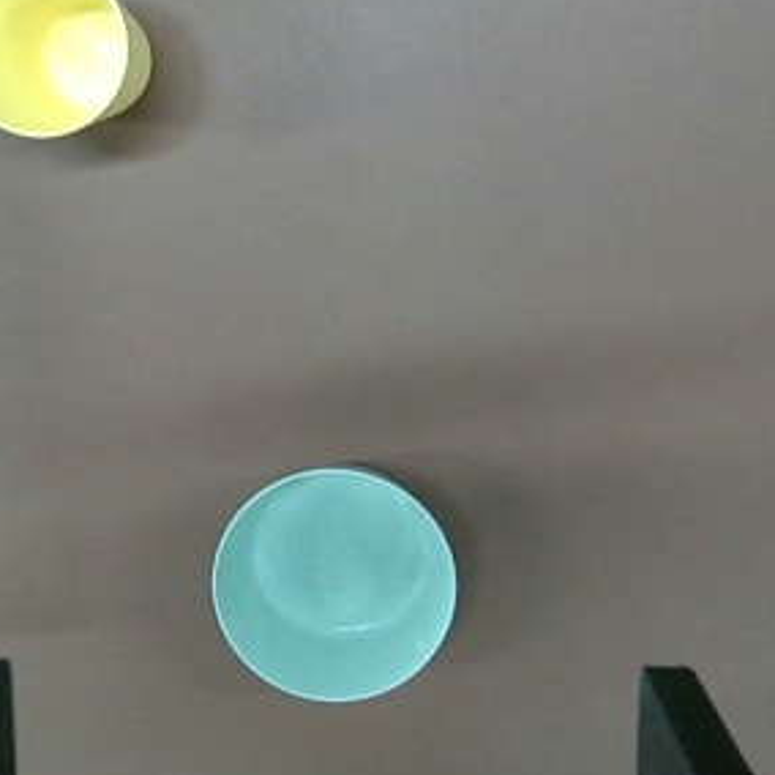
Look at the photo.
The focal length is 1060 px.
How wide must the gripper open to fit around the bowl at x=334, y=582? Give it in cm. approximately 12.7 cm
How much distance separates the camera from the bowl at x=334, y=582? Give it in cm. approximately 57.0 cm
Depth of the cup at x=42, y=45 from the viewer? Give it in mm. approximately 524 mm
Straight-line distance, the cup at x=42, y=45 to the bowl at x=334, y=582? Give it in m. approximately 0.317 m
